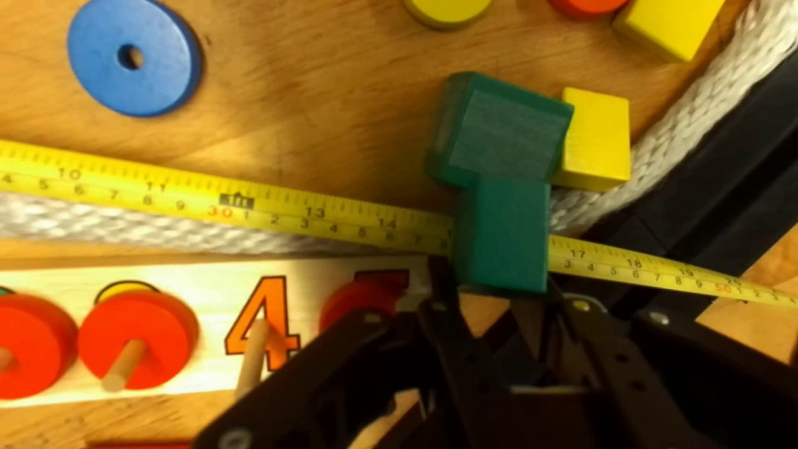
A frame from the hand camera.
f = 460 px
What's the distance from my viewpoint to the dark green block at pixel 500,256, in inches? 5.2 in
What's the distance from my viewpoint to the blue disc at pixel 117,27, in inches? 5.6 in
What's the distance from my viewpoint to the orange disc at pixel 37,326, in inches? 6.0 in
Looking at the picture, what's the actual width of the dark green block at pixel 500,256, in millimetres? 29 mm
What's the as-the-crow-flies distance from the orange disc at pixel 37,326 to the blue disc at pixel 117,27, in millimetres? 101 mm
